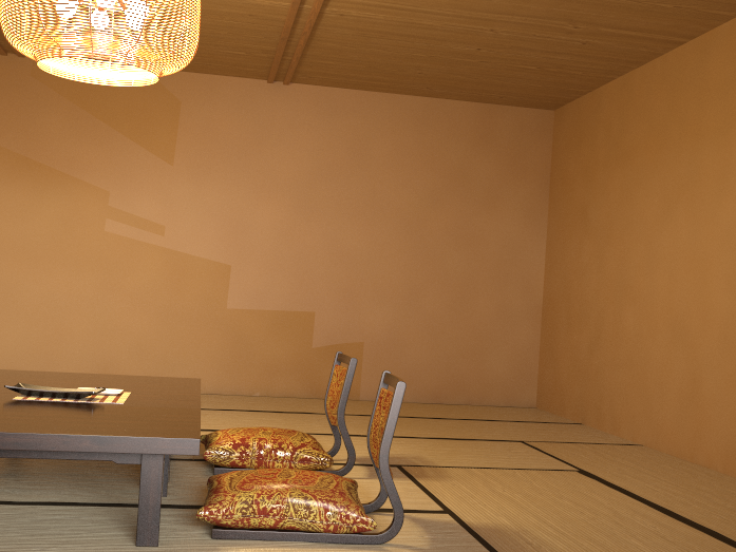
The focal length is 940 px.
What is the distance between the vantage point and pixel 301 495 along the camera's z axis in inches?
121

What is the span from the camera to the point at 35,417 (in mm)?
3061

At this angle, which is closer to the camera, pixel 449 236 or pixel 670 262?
pixel 670 262

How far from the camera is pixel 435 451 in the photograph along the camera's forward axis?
202 inches

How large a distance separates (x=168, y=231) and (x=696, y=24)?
409 cm

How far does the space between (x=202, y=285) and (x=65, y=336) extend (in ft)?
3.59

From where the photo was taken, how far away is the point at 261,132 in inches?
293

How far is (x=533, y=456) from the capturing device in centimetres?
517

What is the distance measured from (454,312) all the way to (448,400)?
723 mm

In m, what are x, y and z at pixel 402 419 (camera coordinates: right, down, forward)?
(0.24, 1.00, 6.47)

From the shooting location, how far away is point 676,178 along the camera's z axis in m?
5.73

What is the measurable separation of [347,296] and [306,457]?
348cm

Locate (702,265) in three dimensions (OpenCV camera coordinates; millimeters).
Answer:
(1918, -60, 5346)

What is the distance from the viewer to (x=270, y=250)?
293 inches

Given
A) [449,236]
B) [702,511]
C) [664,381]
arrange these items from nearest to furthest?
[702,511] < [664,381] < [449,236]

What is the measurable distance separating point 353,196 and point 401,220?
0.44 meters

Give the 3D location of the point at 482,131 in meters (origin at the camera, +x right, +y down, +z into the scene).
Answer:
(0.94, -1.19, 7.76)

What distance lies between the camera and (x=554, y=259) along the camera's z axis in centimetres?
762

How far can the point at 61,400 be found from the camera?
353cm

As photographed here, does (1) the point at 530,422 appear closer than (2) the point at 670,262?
No

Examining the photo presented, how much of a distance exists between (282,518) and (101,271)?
15.1 ft

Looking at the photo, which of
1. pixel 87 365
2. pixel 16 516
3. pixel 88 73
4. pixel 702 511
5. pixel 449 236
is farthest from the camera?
pixel 449 236

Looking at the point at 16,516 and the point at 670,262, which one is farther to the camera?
the point at 670,262
